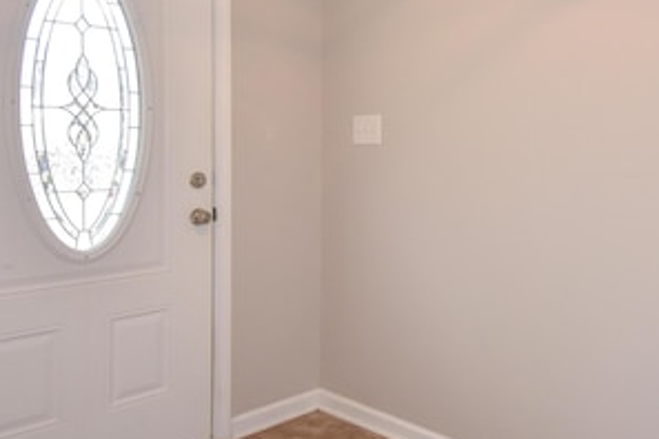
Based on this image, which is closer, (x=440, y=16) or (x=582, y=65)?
(x=582, y=65)

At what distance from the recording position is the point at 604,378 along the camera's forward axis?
80.3 inches

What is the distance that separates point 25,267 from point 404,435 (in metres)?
1.58

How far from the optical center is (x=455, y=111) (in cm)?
243

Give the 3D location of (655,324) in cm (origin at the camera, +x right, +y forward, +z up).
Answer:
(103, 188, -33)

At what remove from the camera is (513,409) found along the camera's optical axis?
2340 mm

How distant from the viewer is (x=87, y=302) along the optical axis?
252 centimetres

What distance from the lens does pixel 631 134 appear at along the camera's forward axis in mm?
1868

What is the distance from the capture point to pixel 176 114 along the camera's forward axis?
2.61 meters

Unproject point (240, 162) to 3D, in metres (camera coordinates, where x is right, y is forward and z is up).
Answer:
(-0.36, 2.83, 0.26)

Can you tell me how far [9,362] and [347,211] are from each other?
1.38 metres

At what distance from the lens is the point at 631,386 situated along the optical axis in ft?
6.43

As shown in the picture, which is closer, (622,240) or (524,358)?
(622,240)

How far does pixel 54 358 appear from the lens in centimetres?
247

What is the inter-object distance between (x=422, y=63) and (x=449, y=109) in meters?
0.25

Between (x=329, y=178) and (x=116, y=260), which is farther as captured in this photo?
(x=329, y=178)

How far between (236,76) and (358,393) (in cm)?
152

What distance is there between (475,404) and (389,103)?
4.23ft

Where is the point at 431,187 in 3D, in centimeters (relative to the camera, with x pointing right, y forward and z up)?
(43, 257, 14)

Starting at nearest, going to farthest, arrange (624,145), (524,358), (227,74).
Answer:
(624,145) < (524,358) < (227,74)

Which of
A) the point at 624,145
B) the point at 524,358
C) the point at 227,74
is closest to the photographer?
the point at 624,145

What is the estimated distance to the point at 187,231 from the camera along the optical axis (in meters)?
2.72

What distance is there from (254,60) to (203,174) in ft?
1.79
